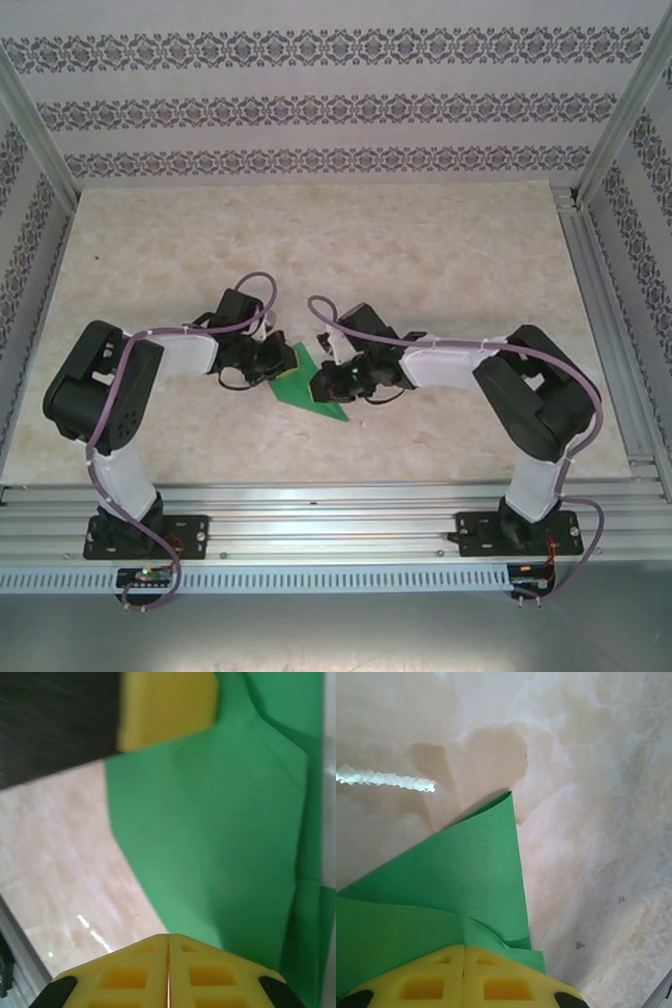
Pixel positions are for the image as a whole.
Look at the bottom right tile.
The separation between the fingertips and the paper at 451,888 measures 0.029 metres.
